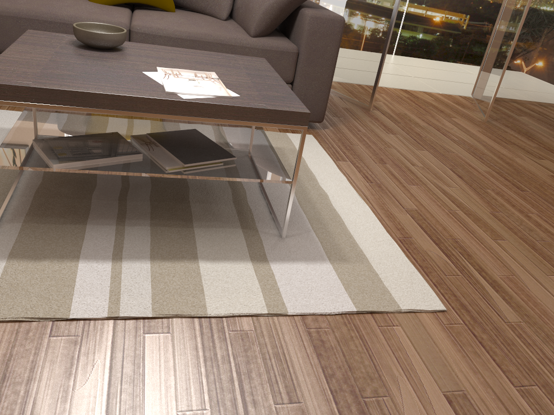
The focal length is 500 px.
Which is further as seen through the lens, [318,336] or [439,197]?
[439,197]

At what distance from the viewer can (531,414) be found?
4.78 ft

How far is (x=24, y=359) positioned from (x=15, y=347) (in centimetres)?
5

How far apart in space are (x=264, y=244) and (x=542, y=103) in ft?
15.7

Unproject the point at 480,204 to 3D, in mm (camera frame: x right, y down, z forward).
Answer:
(1135, -17, 2773)

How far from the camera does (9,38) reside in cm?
272

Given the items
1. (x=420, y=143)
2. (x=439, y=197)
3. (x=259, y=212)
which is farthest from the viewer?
(x=420, y=143)

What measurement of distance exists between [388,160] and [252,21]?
47.4 inches

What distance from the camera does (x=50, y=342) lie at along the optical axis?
1.40 m

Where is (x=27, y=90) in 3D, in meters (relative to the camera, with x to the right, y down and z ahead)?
(-0.79, -0.37, 1.58)

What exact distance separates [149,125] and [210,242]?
66cm

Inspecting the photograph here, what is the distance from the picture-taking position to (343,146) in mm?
3253

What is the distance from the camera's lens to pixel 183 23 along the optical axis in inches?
120

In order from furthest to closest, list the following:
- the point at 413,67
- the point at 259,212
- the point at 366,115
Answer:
the point at 413,67 > the point at 366,115 > the point at 259,212

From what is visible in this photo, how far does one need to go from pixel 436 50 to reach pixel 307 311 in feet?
25.5

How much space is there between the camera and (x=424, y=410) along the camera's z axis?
1.40 meters

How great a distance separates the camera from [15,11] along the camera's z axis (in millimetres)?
2677

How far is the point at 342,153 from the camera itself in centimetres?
312

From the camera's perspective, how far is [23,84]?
5.20ft

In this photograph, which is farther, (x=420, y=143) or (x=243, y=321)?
(x=420, y=143)

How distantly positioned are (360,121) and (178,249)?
2319mm

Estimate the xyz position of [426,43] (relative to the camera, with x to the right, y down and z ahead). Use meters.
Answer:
(2.51, -2.76, 8.34)

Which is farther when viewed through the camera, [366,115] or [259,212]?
[366,115]
